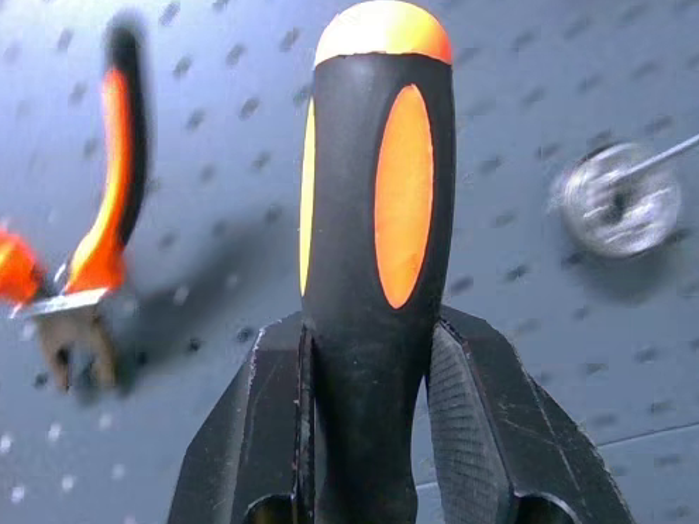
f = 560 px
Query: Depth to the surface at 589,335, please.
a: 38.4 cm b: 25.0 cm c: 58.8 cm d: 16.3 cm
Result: b: 25.0 cm
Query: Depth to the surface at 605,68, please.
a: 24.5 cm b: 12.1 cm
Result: a: 24.5 cm
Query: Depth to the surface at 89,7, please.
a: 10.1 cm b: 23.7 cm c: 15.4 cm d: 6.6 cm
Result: b: 23.7 cm
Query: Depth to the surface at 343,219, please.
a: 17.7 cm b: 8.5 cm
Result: b: 8.5 cm
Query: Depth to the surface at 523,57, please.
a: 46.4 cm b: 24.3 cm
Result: b: 24.3 cm
